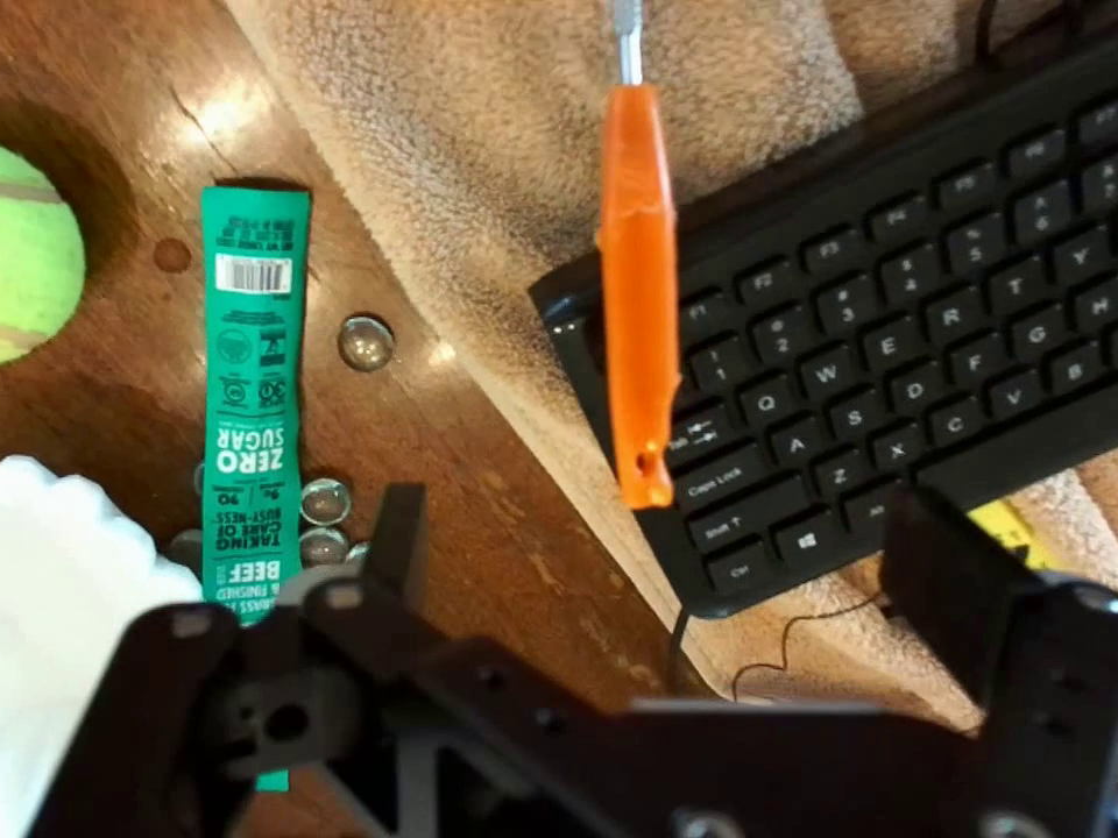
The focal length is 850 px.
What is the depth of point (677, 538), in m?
0.274
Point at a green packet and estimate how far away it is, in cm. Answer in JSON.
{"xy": [254, 219], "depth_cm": 25.3}
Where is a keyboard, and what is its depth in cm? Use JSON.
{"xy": [953, 277], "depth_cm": 24.1}
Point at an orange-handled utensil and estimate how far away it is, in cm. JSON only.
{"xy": [637, 219], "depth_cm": 19.8}
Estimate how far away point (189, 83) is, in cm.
24.6
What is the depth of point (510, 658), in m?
0.095
